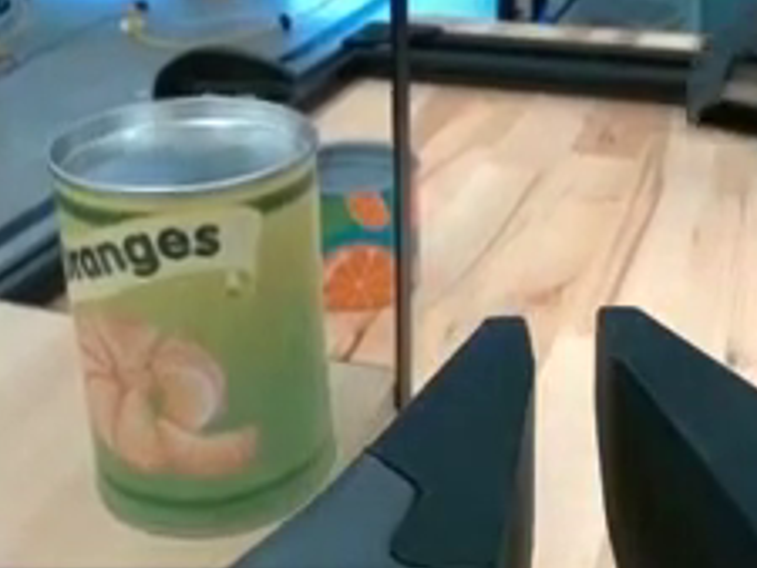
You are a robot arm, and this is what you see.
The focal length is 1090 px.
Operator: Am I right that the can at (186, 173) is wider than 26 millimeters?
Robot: Yes.
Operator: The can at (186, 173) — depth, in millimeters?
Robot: 269 millimeters from the camera.
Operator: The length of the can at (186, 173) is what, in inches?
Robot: Roughly 4.4 inches at its longest.
